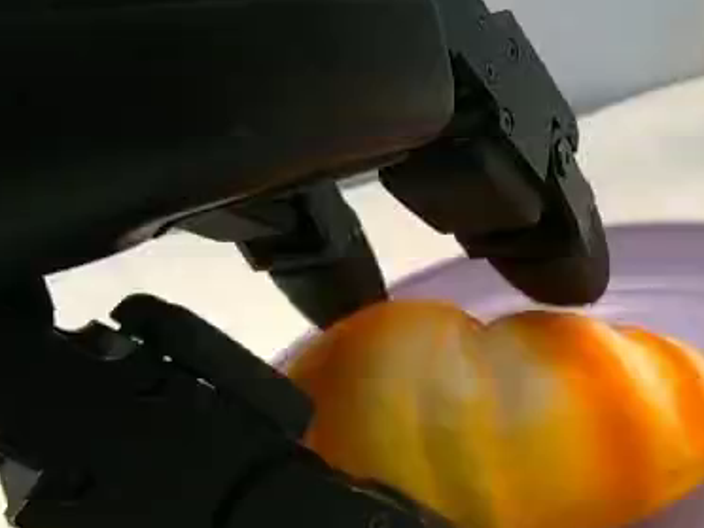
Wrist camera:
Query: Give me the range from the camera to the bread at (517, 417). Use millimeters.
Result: 140 mm
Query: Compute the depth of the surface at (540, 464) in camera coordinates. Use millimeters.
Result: 138 mm
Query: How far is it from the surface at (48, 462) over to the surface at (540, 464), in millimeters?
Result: 88 mm
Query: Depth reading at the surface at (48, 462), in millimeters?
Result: 85 mm
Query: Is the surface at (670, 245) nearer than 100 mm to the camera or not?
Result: no
